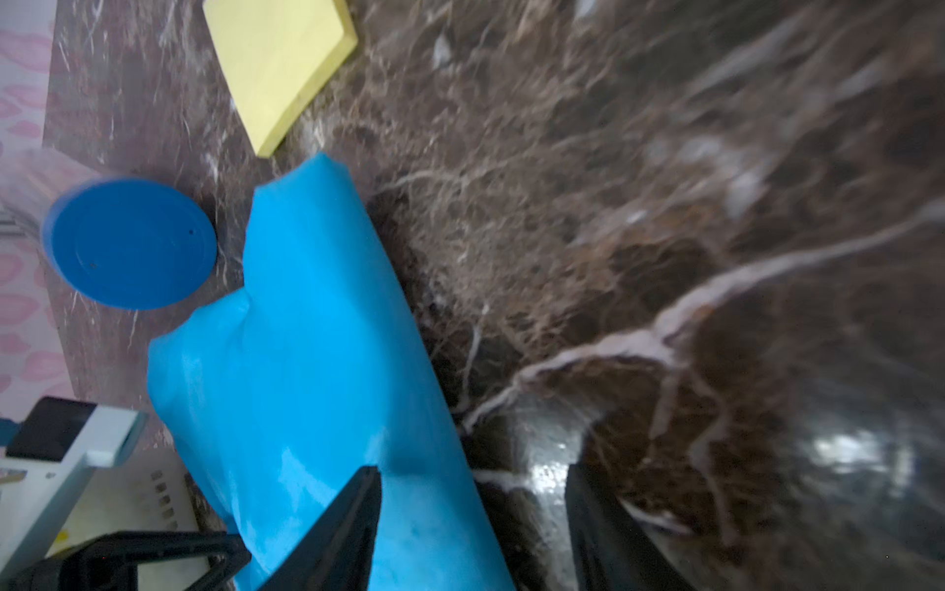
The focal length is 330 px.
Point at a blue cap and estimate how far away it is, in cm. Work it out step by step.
Position in the image: (129, 239)
Edge pixels: (129, 178), (129, 309)
Apparent size = 309 − 178 = 131 px
True size ≈ 6.6 cm
Distance from the camera = focal length × true size / apparent size = 330 × 6.6 / 131 = 16.6 cm
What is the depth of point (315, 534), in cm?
6.8
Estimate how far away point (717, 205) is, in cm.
7.5
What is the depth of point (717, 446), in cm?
8.1
